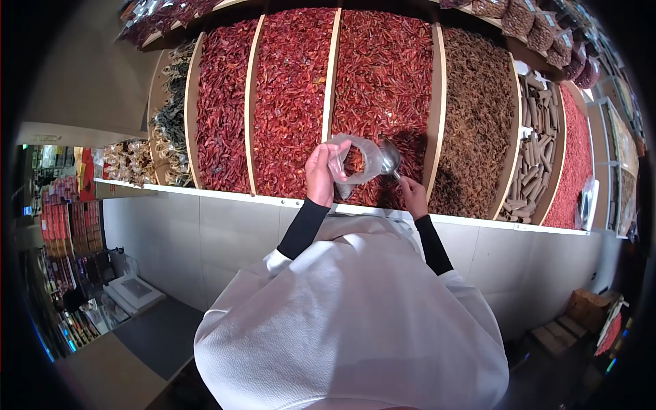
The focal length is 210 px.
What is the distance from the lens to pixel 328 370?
15.7cm

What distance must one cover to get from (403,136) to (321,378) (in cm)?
64.9

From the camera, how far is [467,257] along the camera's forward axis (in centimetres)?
150.0

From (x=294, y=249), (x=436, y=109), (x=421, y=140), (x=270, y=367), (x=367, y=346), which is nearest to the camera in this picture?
(x=270, y=367)

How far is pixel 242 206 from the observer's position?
161.2 cm

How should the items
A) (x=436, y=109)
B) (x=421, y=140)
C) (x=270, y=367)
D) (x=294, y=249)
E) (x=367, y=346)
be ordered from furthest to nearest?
(x=421, y=140)
(x=436, y=109)
(x=294, y=249)
(x=367, y=346)
(x=270, y=367)

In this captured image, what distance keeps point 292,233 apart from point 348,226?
0.670 ft

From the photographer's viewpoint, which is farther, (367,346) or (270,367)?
(367,346)

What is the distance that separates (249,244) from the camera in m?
1.63

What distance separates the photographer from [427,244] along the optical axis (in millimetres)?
471

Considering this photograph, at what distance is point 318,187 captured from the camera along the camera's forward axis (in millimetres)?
386

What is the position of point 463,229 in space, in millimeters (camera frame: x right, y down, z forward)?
(1060, 198, 1468)

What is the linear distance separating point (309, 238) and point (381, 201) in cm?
32.3

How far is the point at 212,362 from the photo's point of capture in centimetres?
15.1

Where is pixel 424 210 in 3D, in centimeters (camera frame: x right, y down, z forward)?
(22.9, 1.4, 49.6)

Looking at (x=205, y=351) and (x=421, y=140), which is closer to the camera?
(x=205, y=351)

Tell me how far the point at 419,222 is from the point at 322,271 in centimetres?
29.5

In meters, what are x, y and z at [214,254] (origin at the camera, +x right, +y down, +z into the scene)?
(-1.110, 0.469, 1.708)

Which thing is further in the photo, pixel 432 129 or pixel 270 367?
pixel 432 129

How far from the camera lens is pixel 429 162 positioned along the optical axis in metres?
0.58

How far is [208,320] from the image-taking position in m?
0.22

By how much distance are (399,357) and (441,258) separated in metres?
0.34

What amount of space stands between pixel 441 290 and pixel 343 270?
18.4cm
